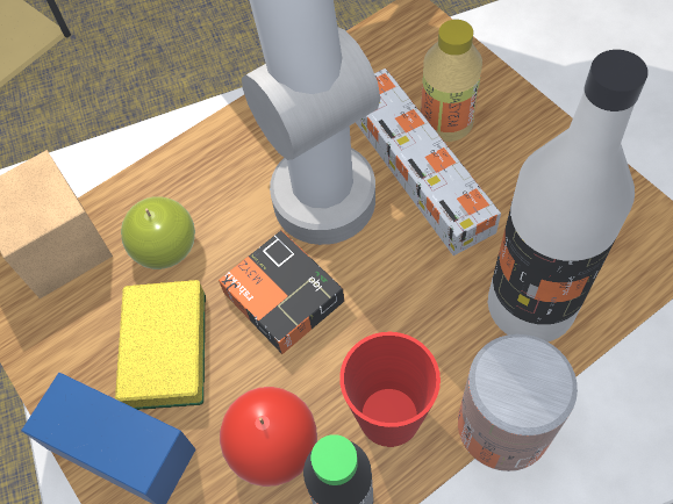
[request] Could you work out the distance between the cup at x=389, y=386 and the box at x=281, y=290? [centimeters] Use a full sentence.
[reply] The real-world distance between the cup at x=389, y=386 and the box at x=281, y=290 is approximately 12.4 cm.
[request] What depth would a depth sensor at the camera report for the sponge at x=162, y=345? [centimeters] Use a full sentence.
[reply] The sponge at x=162, y=345 appears at a camera distance of 67.4 cm.
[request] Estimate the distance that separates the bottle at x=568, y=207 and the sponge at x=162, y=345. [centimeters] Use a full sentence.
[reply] The real-world distance between the bottle at x=568, y=207 and the sponge at x=162, y=345 is approximately 35.4 cm.
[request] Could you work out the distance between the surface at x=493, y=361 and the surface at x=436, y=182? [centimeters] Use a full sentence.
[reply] The surface at x=493, y=361 and the surface at x=436, y=182 sit about 21.5 cm from each other.
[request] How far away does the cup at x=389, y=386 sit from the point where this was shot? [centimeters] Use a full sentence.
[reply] Relative to the camera, the cup at x=389, y=386 sits at a depth of 66.6 cm.
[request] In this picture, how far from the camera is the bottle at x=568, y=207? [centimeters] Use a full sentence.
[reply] From the look of it, the bottle at x=568, y=207 is 51.4 cm from the camera.
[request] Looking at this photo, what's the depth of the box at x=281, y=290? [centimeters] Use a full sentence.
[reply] In camera coordinates, the box at x=281, y=290 has a depth of 69.3 cm.
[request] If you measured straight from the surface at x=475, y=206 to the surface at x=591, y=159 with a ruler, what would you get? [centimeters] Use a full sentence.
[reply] The distance of the surface at x=475, y=206 from the surface at x=591, y=159 is about 22.6 cm.
